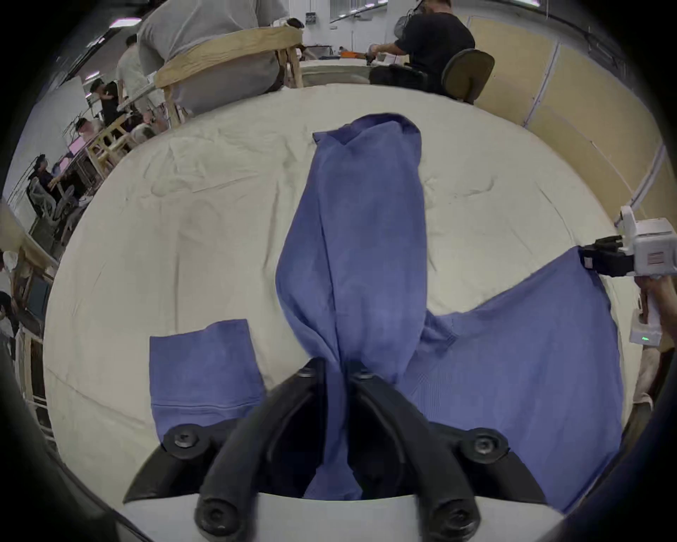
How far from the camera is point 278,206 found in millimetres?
170

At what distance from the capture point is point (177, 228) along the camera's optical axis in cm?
16.0

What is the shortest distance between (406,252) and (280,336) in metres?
0.099

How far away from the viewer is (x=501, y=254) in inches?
6.00

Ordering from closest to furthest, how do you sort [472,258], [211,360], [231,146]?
1. [211,360]
2. [472,258]
3. [231,146]

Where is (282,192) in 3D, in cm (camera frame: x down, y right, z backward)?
(-7.7, -5.5, -17.9)

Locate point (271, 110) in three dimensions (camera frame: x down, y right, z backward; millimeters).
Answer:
(-337, -141, -316)

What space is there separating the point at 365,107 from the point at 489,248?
36.1 centimetres

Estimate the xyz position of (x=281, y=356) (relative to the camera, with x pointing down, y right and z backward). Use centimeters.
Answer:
(5.2, -3.5, -11.3)

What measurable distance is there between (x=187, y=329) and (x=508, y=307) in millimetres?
250

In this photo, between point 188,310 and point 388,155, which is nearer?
point 188,310

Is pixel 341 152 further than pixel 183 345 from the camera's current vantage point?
Yes

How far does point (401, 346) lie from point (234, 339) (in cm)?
10.7

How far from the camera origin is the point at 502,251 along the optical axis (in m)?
0.154

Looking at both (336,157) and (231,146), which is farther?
(231,146)

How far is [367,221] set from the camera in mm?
139

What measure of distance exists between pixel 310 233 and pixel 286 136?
0.204 m

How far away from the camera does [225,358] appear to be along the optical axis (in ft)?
0.381

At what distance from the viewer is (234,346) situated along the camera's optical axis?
0.117 m

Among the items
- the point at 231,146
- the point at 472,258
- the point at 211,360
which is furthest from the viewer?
the point at 231,146

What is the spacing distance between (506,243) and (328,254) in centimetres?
18.4

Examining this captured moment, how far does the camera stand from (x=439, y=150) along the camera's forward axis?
9.29 inches

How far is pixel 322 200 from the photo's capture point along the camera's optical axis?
14.5cm
